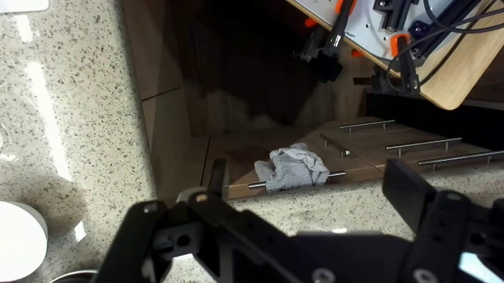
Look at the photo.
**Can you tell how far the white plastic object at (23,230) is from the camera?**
around 403 mm

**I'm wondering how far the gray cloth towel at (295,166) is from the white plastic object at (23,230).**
around 450 mm

